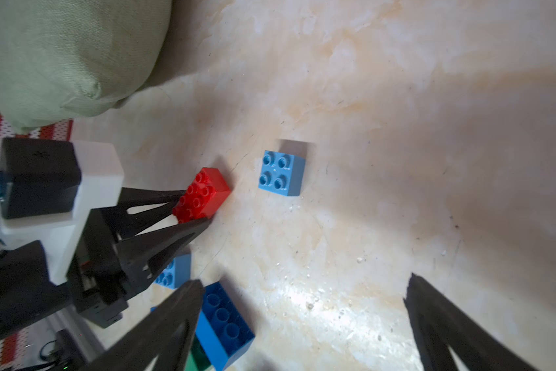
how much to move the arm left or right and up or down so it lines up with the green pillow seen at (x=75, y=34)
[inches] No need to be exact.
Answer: left: 8 inches, then up: 4 inches
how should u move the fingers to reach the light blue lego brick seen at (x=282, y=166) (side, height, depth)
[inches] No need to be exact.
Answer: left: 1 inch, then up: 0 inches, then forward: 4 inches
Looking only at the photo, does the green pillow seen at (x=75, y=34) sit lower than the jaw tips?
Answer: no
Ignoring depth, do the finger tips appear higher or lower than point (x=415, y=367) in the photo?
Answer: higher
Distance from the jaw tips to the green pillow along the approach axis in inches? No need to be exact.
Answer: approx. 6 inches
